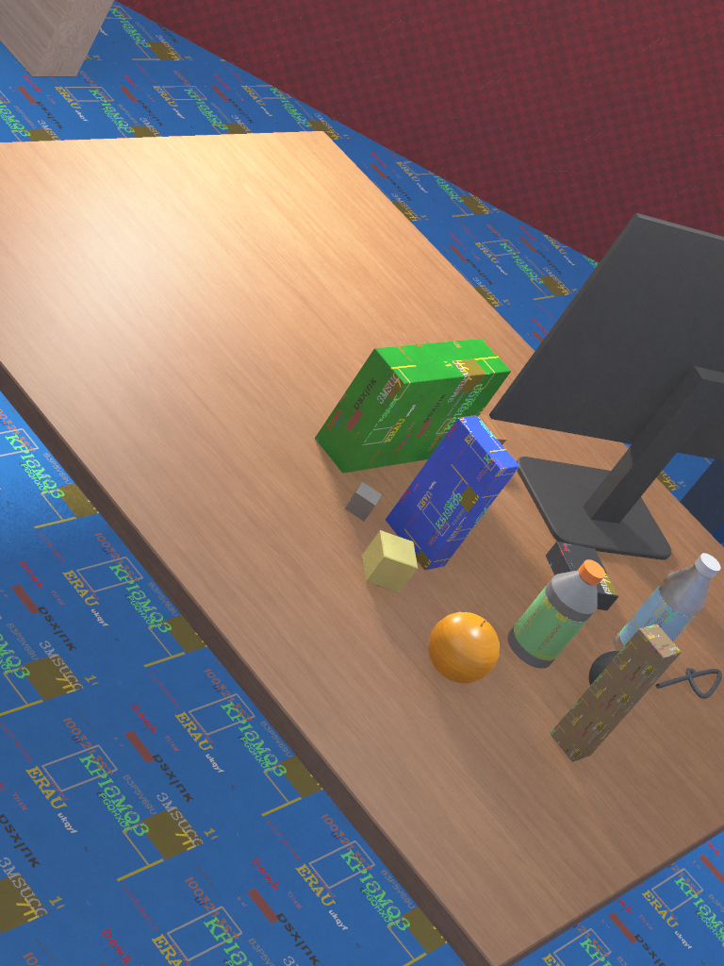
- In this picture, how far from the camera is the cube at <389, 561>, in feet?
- 7.6 ft.
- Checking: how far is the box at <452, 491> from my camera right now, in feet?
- 7.8 ft, roughly.
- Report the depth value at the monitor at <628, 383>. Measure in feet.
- 8.3 ft from the camera.
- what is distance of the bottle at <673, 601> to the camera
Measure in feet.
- Its depth is about 8.0 ft.
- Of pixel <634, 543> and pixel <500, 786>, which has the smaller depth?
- I'd say pixel <500, 786>.
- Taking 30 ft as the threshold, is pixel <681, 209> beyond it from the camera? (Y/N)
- N
